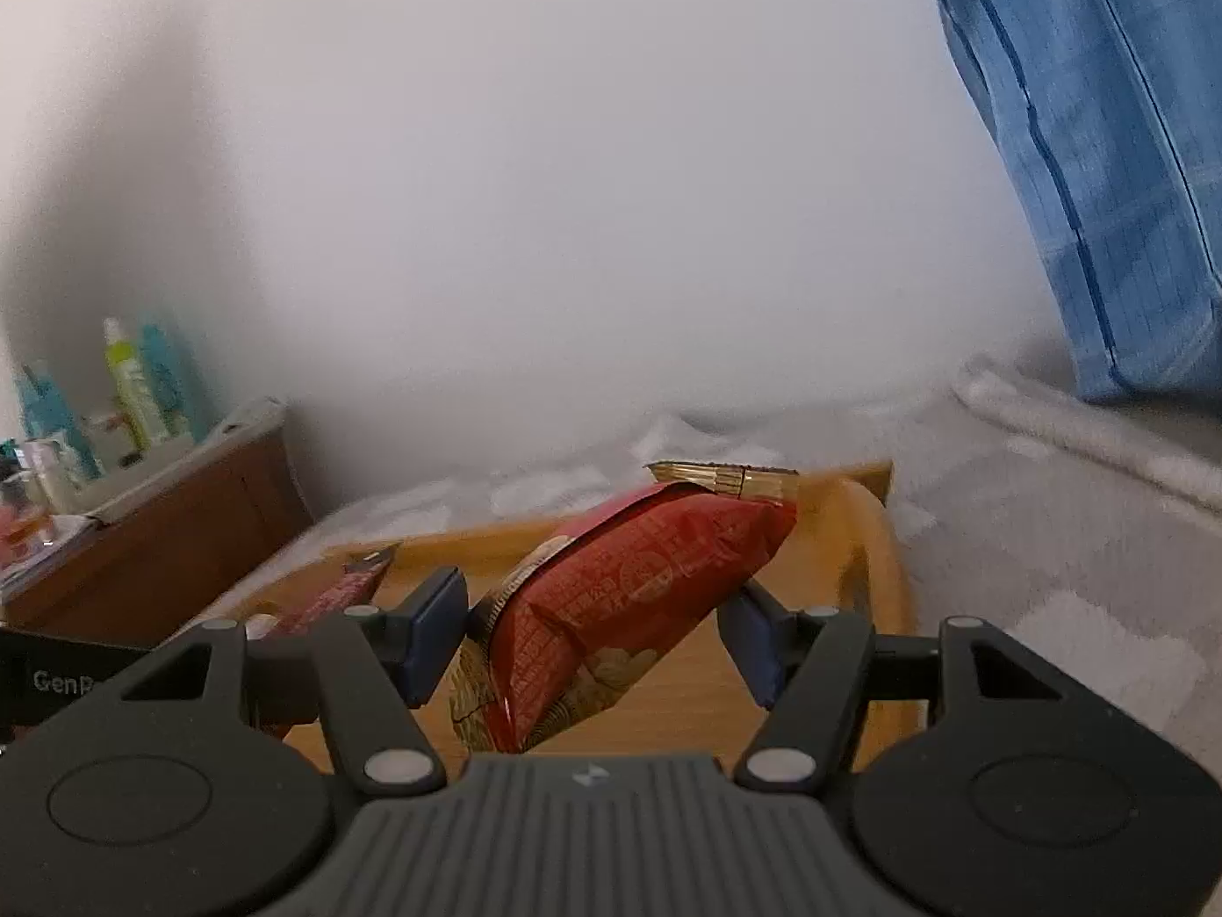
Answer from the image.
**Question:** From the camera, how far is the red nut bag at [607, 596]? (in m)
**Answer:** 0.118

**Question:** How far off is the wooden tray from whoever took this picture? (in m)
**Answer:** 0.249

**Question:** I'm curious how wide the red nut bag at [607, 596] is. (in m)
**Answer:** 0.032

